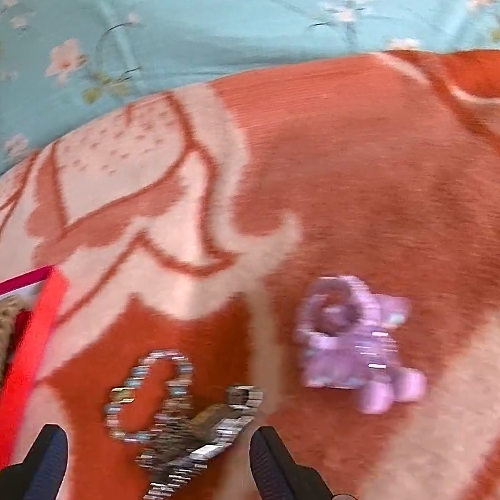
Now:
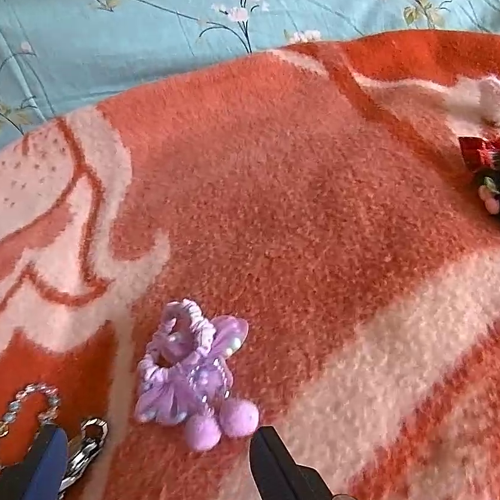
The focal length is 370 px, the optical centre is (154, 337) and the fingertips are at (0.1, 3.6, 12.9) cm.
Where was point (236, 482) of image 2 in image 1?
[399, 444]
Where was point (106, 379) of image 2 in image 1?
[244, 349]
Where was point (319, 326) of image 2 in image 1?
[458, 310]
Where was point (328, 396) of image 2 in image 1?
[471, 370]
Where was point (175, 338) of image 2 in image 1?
[339, 310]
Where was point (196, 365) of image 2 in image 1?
[360, 335]
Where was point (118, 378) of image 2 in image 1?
[260, 348]
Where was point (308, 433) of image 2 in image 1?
[457, 400]
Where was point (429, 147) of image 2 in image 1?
out of view
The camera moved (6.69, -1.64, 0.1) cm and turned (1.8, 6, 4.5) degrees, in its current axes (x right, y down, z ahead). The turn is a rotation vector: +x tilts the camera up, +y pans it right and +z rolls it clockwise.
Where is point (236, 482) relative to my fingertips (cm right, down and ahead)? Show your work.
In image 1: (399, 444)
Lens distortion: too large to triangulate
Depth by eye: about 14.3 cm
Right of the camera: about 3.4 cm
Down from the camera: about 6.0 cm
Offset = (right, down, depth) - fingertips = (3.4, 6.0, 14.3) - (0.1, 3.6, 12.9) = (3.3, 2.4, 1.4) cm
Between the fingers? no
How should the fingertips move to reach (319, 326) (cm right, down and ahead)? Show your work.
In image 1: (458, 310)
Lens distortion: too large to triangulate
Depth by eye: about 16.6 cm
Right of the camera: about 7.9 cm
Down from the camera: about -0.5 cm
Offset = (right, down, depth) - fingertips = (7.9, -0.5, 16.6) - (0.1, 3.6, 12.9) = (7.8, -4.1, 3.7) cm
Between the fingers? no
